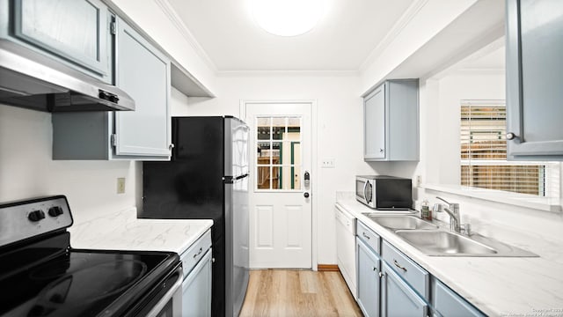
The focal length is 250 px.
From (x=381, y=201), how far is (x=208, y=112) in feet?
7.10

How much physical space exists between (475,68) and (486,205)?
5.68ft

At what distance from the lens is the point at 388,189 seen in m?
2.37

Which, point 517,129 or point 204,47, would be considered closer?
point 517,129

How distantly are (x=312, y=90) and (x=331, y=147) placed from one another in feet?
2.39

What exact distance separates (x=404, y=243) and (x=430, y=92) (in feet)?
5.06

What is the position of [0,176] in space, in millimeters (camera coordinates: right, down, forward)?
(-1185, 76, 1069)

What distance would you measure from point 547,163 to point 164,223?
2605mm

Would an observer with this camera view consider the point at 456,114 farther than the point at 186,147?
Yes

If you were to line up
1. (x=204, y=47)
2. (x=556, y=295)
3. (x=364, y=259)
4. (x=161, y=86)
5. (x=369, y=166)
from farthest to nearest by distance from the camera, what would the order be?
1. (x=369, y=166)
2. (x=204, y=47)
3. (x=364, y=259)
4. (x=161, y=86)
5. (x=556, y=295)

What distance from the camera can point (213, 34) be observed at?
217 cm

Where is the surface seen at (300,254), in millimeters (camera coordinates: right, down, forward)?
(228, 1161, 3059)

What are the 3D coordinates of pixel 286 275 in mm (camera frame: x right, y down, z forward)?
(56, 1340, 2916)

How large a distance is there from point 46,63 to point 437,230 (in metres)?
2.18

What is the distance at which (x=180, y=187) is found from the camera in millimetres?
1925

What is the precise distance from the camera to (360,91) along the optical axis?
304 centimetres

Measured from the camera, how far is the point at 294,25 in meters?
1.79

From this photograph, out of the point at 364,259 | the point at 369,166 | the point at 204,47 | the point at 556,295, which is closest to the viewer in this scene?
the point at 556,295

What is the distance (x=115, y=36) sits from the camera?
48.8 inches

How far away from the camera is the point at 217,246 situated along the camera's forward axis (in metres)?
1.93

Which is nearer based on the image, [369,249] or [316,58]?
[369,249]

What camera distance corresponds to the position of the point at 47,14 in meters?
0.89

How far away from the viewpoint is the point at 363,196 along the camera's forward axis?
8.73ft
